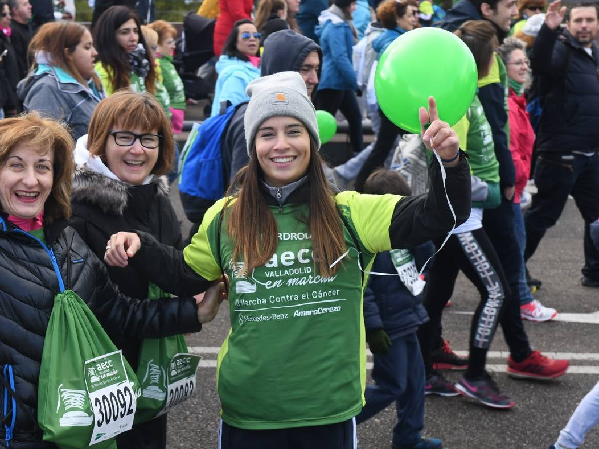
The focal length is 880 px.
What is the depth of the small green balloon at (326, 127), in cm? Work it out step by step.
Endpoints: (319, 110), (324, 144)
Actual span ≈ 22.1 cm
Span in pixels = √((324 − 319)² + (144 − 110)²) = 34 px
Depth = focal length × actual span / span in pixels = 880 × 22.1 / 34 = 572.0 cm
